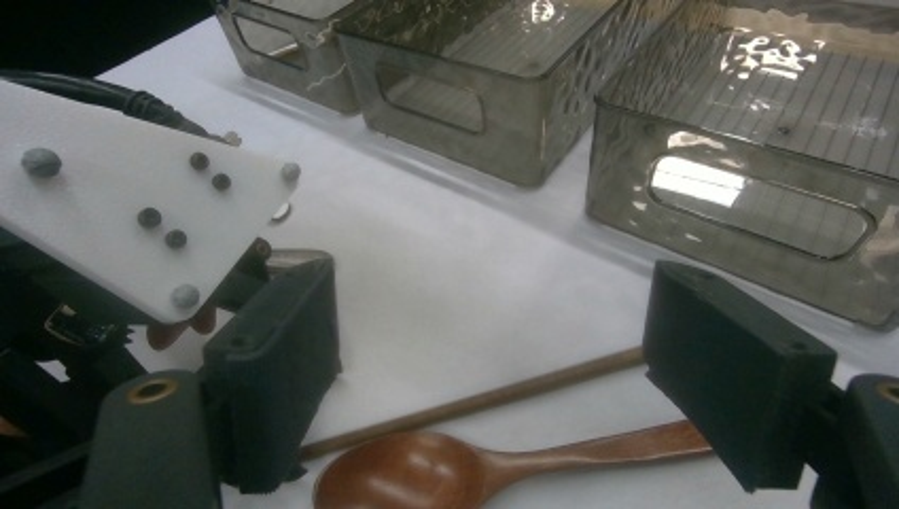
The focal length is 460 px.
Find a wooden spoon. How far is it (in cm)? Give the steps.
Location: (467, 471)
Endpoints: (322, 474), (654, 461)
Size in pixels = √((654 − 322)² + (474 − 461)²) = 332 px
Actual size ≈ 12.9 cm
Distance from the camera = focal length × actual size ÷ size in pixels = 460 × 12.9 ÷ 332 = 17.9 cm
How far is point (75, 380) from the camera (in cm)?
13.1
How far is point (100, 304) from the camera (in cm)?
13.3
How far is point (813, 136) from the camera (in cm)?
28.7
